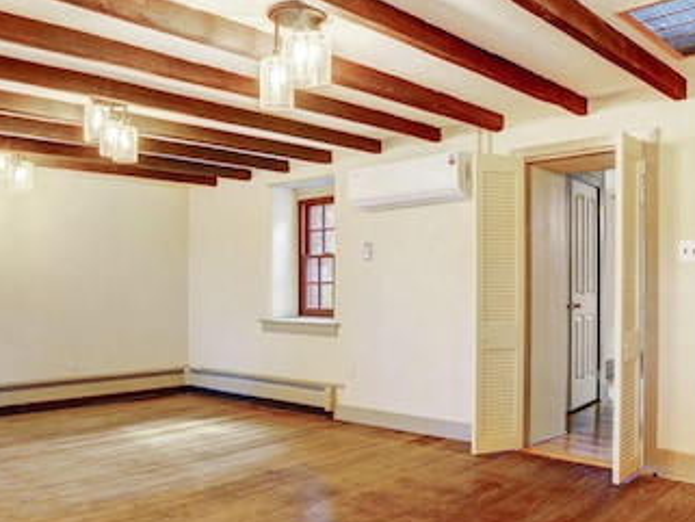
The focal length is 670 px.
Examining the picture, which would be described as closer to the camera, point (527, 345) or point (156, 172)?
point (527, 345)

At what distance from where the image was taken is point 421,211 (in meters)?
5.29

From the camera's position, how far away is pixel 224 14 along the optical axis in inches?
117

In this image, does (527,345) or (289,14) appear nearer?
(289,14)

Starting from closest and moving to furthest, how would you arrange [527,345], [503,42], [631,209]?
[503,42]
[631,209]
[527,345]

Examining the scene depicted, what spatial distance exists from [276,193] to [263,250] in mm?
561

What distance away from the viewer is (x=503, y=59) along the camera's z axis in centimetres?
365

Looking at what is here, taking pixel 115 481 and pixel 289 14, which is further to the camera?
pixel 115 481

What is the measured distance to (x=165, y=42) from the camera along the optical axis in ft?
10.6

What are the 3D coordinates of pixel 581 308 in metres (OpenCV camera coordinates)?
(2.01, 0.42, 5.97)

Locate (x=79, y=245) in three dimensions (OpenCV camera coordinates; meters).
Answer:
(-2.60, -0.14, 6.36)

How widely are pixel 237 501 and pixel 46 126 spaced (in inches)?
120

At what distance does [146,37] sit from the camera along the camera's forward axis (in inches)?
124

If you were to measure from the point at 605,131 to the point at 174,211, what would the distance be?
442cm

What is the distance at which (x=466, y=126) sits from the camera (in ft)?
16.8

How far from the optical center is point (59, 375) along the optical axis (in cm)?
620

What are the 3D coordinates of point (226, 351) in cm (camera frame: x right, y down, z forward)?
(-127, 94, 687)

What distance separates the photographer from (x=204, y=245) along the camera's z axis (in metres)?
7.14

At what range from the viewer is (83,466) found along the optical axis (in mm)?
4173

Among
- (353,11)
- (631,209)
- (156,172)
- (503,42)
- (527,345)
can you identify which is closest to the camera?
(353,11)

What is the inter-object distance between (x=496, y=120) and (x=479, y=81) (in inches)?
33.8

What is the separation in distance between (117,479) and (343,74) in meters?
2.67

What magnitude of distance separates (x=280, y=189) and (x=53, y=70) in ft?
10.4
